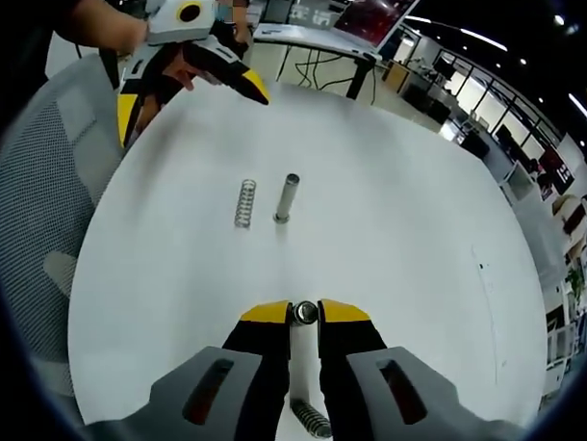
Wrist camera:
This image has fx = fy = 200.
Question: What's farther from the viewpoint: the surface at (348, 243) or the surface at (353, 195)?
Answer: surface at (353, 195)

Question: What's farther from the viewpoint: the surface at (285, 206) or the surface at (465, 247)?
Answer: surface at (465, 247)

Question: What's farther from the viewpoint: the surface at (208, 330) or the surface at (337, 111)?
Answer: surface at (337, 111)

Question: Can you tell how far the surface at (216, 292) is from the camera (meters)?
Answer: 0.150

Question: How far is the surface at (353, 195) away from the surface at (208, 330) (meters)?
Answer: 0.219

